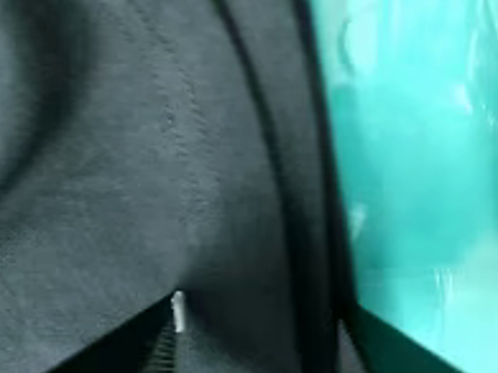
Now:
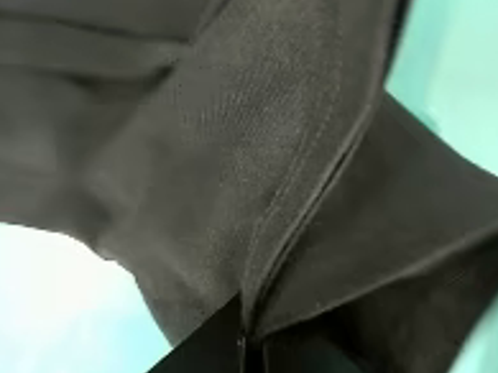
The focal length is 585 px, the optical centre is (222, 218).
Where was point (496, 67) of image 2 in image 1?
[475, 108]
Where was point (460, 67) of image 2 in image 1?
[393, 124]
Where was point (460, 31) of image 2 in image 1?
[372, 52]
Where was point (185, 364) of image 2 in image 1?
on the gripper
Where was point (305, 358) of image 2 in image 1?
on the gripper
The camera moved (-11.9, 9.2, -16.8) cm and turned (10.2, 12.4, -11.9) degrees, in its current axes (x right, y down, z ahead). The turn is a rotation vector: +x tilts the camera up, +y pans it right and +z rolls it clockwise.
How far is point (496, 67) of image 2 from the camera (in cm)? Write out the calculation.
Same point in image 1: (475, 108)
Lens distortion: small
Corrected for the turn = (475, 108) rotated by (-10.2, -12.4, 11.9) degrees = (340, 254)
Parallax in y = 254 - 67 = 187 px
Pixels from centre = 254 - 218 = 36 px
Depth = (focal length * move down - pixels from centre * move ahead) / parallax = (585 * 9.2 - 36 * (-16.8)) / 187 = (5382 - (-604.8)) / 187 = 5986.8 / 187 = 32.0 cm
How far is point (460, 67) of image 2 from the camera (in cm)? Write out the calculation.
Same point in image 1: (393, 124)
Lens distortion: small
Corrected for the turn = (393, 124) rotated by (-10.2, -12.4, 11.9) degrees = (266, 253)
Parallax in x = 266 - 460 = -194 px
Pixels from centre = 266 - 222 = 44 px
Depth = (focal length * move right - pixels from centre * move ahead) / parallax = (585 * (-11.9) - 44 * (-16.8)) / (-194) = (-6961.5 - (-739.2)) / (-194) = -6222.3 / (-194) = 32.1 cm
